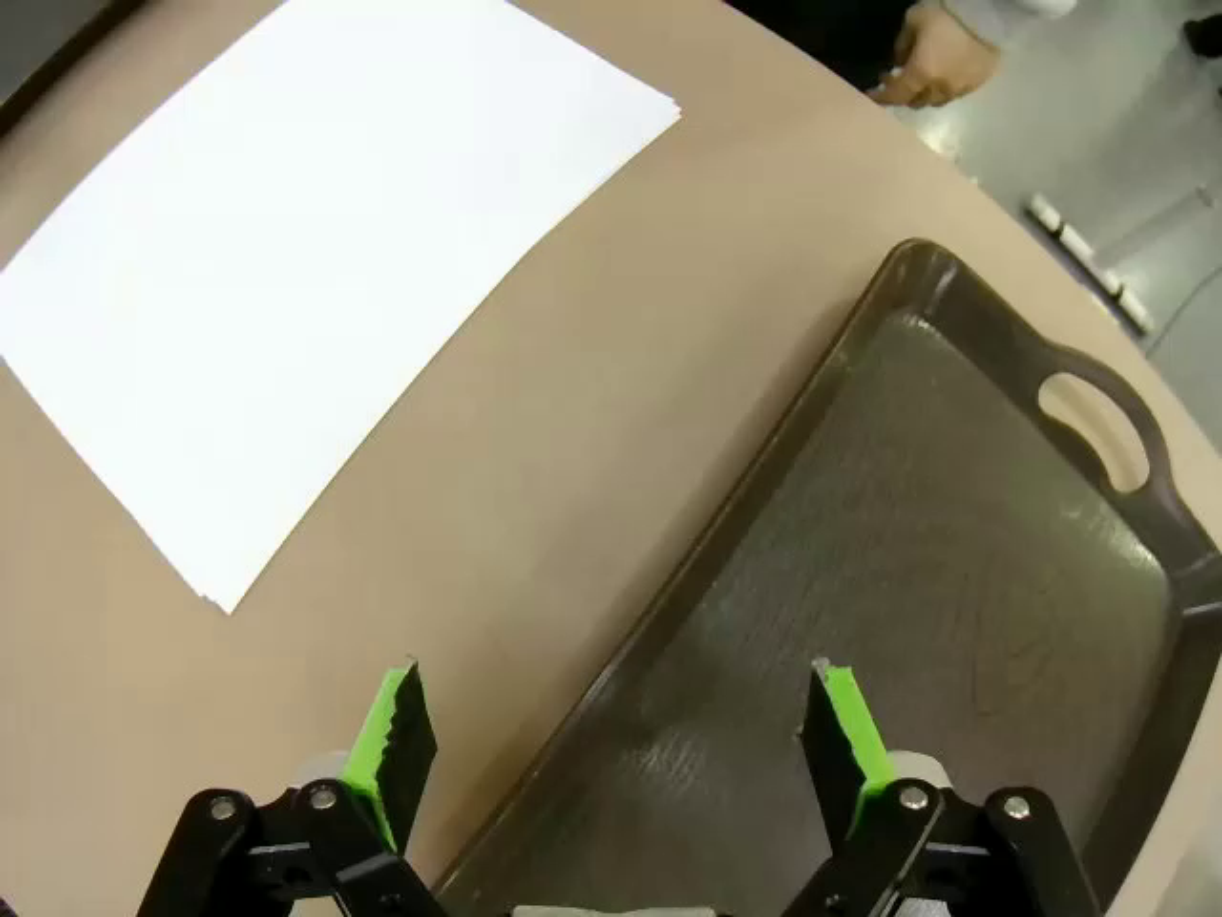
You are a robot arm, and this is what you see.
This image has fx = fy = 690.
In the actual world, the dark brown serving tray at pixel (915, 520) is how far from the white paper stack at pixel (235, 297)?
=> Somewhere around 299 millimetres.
